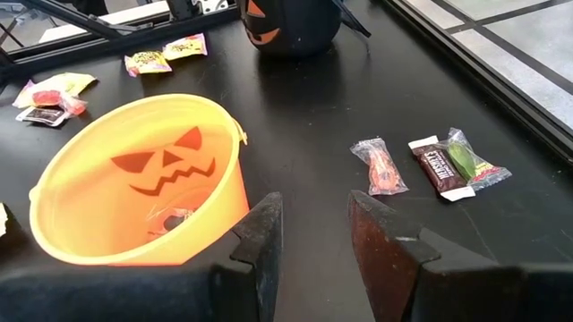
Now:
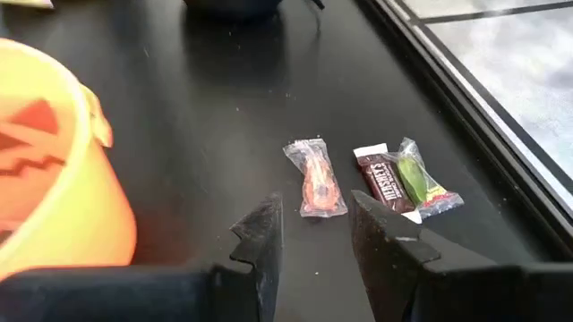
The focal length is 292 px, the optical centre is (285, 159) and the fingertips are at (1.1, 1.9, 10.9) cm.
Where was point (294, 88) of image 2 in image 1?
[353, 102]
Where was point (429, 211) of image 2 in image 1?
[480, 184]
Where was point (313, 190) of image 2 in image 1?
[378, 175]
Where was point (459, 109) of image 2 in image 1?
[503, 98]
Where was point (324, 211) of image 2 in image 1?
[388, 191]
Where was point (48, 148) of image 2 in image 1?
[192, 160]
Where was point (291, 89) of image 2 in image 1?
[351, 104]
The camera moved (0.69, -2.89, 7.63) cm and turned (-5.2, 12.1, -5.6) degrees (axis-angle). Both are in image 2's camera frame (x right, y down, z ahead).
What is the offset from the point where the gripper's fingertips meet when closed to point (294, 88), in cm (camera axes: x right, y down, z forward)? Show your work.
Same point in image 1: (353, 102)
Lens distortion: small
Corrected for the turn = (353, 102) rotated by (5.2, -12.1, 5.6) degrees = (297, 80)
Parallax in y = 80 - 88 = -8 px, too small to triangulate
Depth by eye ≈ 30.5 cm
Right of the camera = (x - centre x) × depth / focal length = (294 - 285) × 30.5 / 292 = 0.9 cm
Down from the camera = (y - centre y) × depth / focal length = (88 - 159) × 30.5 / 292 = -7.4 cm
From the fingertips = (right, down, depth) - fingertips = (0.9, -7.4, 30.5) - (1.1, 1.9, 10.9) = (-0.2, -9.3, 19.6) cm
Between the fingers? no
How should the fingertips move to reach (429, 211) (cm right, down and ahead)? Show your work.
Same point in image 1: (480, 184)
Lens distortion: small
Corrected for the turn = (480, 184) rotated by (5.2, -12.1, 5.6) degrees = (398, 170)
Parallax in y = 170 - 211 = -41 px
Pixels from centre = 170 - 159 = 11 px
Depth = (focal length × move down - pixels from centre × move ahead) / parallax = (292 × (-2.89) - 11 × 7.63) / (-41) = (-843.88 - 83.93) / (-41) = -927.81 / (-41) = 22.6 cm
Right of the camera = (x - centre x) × depth / focal length = (429 - 285) × 22.6 / 292 = 11.1 cm
Down from the camera = (y - centre y) × depth / focal length = (211 - 159) × 22.6 / 292 = 4.0 cm
From the fingertips = (right, down, depth) - fingertips = (11.1, 4.0, 22.6) - (1.1, 1.9, 10.9) = (10.0, 2.1, 11.7) cm
Between the fingers? no
